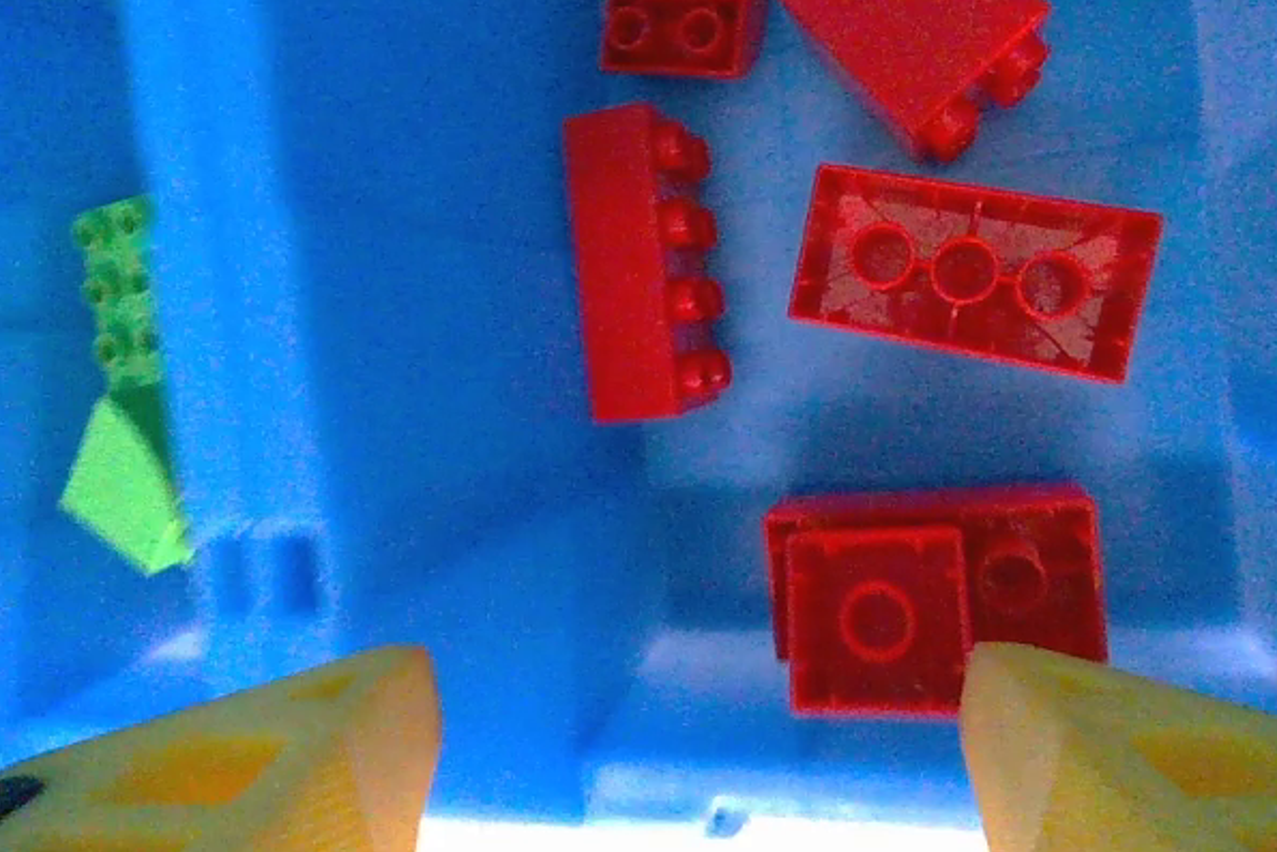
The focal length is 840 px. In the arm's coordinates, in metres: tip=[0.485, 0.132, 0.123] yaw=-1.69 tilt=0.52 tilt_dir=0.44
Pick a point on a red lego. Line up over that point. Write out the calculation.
Red lego: at (913, 3)
Spot straight below the gripper: (798, 555)
Gap right in the picture ≈ 0.020 m
Gap up in the picture ≈ 0.100 m
Picture right, in the arm's axes = (cos(yaw), sin(yaw)) = (cos(-1.69), sin(-1.69)) = (-0.119, -0.993)
Picture up, in the arm's axes = (-sin(yaw), cos(yaw)) = (0.993, -0.119)
Move = gap right · picture right + gap up · picture up = 0.020 · (-0.119, -0.993) + 0.100 · (0.993, -0.119) = (0.097, -0.032) m
New position = tip + move = (0.485, 0.132) + (0.097, -0.032) = (0.582, 0.100) m
Distance to move = √(0.097² + (-0.032)²) = 0.102 m
Already lined up (within 0.02 m)? 0.102 ≥ 0.02, so no
